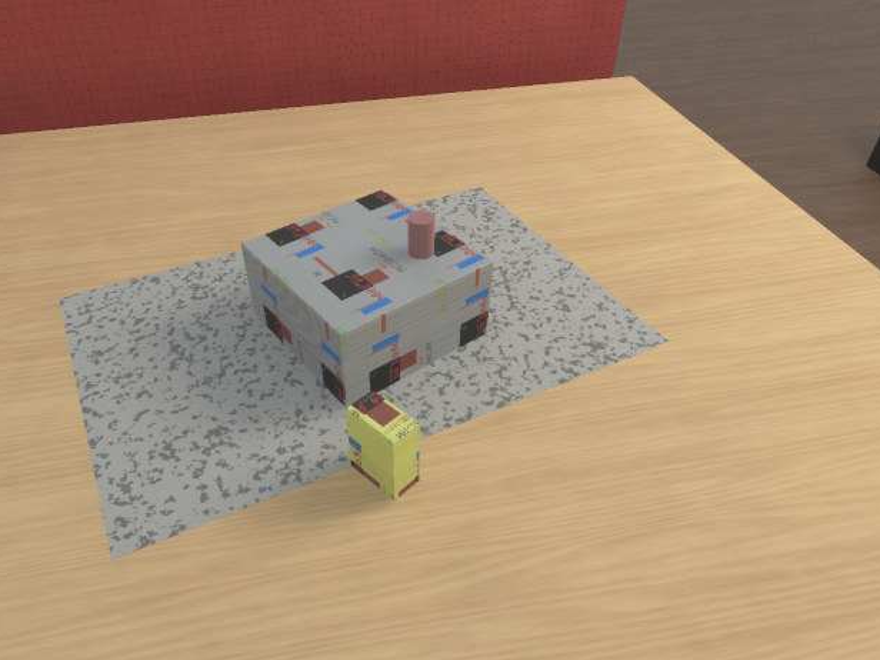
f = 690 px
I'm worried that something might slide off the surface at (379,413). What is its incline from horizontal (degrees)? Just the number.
0
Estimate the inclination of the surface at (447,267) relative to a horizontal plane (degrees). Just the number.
0
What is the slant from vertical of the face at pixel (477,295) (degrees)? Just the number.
0
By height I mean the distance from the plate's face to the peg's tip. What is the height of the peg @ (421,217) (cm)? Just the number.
2.8
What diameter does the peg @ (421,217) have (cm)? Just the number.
1.9
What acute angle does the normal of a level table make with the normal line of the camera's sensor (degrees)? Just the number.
50
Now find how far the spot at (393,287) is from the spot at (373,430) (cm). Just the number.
11.4
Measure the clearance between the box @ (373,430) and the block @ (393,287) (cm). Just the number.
3.9
